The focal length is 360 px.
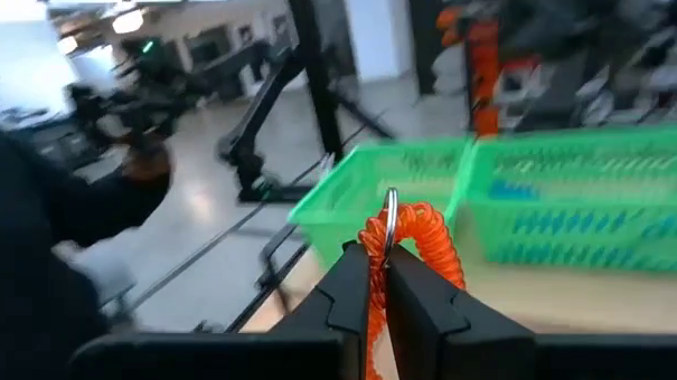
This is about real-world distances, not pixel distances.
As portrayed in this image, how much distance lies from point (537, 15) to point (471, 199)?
7.31 inches

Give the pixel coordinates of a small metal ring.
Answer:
(391, 208)

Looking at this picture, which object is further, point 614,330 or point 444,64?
point 444,64

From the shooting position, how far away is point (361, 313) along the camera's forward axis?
0.06 meters

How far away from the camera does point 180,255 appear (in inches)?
93.71

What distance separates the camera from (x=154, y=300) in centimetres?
197.5

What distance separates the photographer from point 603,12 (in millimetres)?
299

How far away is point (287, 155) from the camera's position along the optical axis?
12.132 ft

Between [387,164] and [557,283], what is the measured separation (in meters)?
0.19

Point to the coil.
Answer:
(428, 262)

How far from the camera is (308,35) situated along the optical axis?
1.930ft

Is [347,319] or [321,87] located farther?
[321,87]

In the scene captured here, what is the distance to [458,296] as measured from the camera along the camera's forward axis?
70mm

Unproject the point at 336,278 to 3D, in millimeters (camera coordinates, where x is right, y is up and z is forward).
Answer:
(0, -19, 78)

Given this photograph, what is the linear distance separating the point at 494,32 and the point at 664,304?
24.3 centimetres

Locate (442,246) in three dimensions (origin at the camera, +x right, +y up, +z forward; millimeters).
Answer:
(32, -18, 111)

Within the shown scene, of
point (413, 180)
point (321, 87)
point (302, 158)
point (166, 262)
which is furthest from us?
point (302, 158)

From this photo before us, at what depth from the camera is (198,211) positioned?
300.0cm

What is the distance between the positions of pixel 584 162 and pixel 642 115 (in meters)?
1.94
